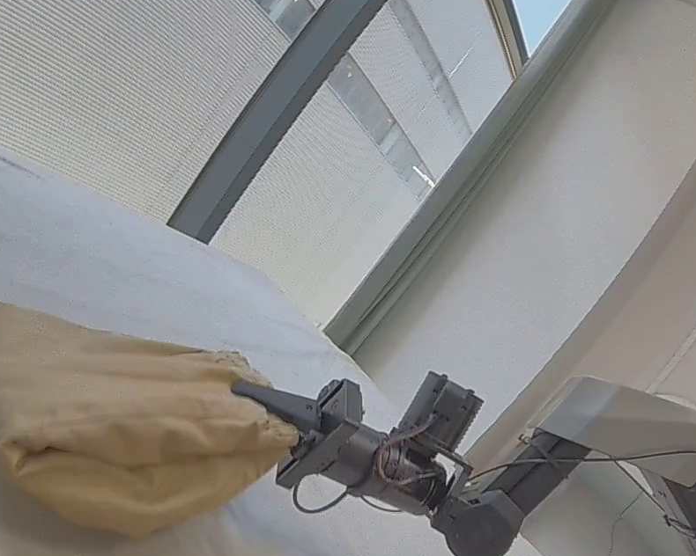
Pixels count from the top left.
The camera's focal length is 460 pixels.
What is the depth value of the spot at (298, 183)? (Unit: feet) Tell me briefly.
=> Roughly 6 ft.
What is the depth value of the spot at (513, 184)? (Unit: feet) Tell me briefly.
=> Roughly 7 ft.
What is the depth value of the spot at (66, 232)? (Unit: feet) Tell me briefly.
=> Roughly 2 ft.
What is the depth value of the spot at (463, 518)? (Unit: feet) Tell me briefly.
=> Roughly 1 ft.
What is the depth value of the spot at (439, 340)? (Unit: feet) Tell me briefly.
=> Roughly 7 ft.
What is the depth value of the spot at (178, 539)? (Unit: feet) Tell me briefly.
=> Roughly 1 ft.
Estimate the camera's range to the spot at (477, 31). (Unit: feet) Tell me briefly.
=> The camera is 7 ft from the spot at (477, 31).
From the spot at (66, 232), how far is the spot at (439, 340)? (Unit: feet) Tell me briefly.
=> 6 ft or so.
